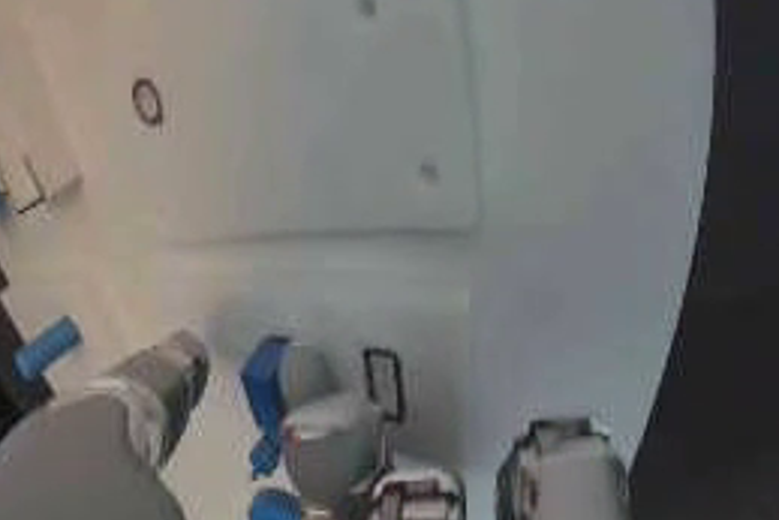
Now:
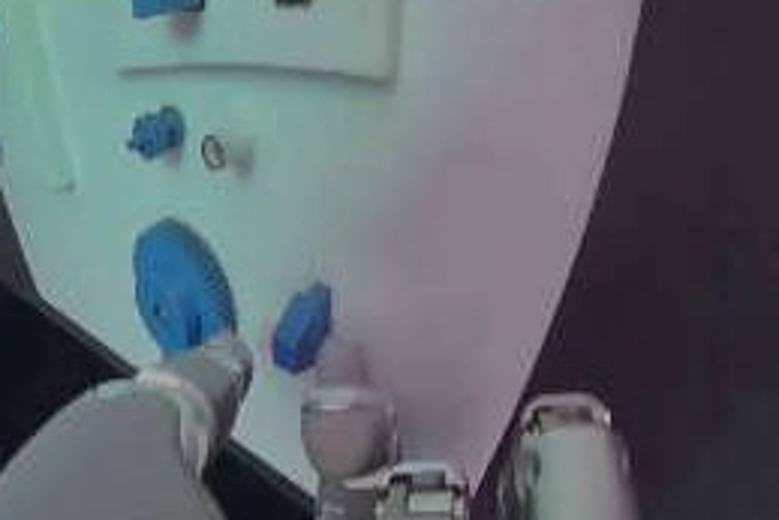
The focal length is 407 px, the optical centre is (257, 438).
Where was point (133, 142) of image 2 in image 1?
[253, 471]
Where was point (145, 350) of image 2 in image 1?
out of view
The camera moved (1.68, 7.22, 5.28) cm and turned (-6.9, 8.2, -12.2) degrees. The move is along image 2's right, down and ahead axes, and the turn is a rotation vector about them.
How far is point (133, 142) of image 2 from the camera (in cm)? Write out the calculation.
Match in image 1: (253, 471)
Lens distortion: too large to triangulate
Depth ≈ 12.8 cm
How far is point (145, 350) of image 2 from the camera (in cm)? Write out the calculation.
Match in image 1: out of view, so can't triangulate
Depth ≈ 25.9 cm
